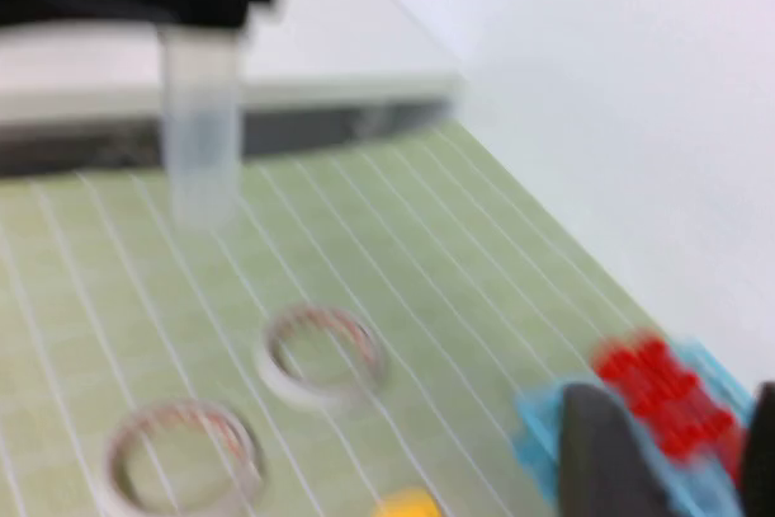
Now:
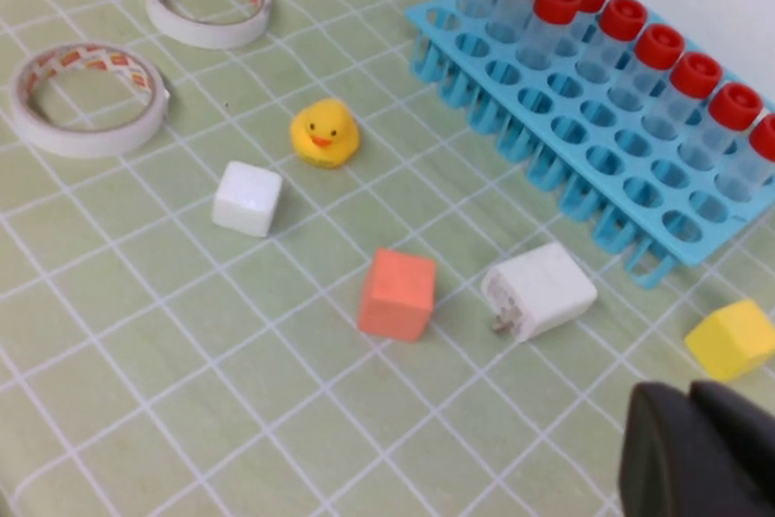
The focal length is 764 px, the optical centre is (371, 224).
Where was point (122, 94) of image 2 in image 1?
[212, 462]
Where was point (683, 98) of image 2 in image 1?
out of view
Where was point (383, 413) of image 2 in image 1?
out of view
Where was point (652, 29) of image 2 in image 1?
hidden
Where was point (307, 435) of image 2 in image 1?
out of view
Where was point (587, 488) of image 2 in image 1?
out of view
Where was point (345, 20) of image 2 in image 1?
[453, 387]
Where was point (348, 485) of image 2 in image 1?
out of view
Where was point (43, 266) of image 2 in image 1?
out of view
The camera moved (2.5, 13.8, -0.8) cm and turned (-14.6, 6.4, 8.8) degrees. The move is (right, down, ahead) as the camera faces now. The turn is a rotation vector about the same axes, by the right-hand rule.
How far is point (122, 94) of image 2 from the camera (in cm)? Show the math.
Same point in image 1: (212, 462)
Lens distortion: small
With the camera's turn undone = (212, 462) rotated by (14.6, -6.4, -8.8) degrees = (154, 291)
Parallax in y = 291 - 94 = 197 px
Pixels from centre = 291 - 224 = 67 px
Depth = (focal length * move down - pixels from centre * move ahead) / parallax = (764 * 13.8 - 67 * (-0.8)) / 197 = (10543.2 - (-53.6)) / 197 = 10596.8 / 197 = 53.8 cm
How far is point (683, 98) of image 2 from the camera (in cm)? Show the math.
Same point in image 1: out of view, so can't triangulate
Estimated depth ≈ 53.7 cm
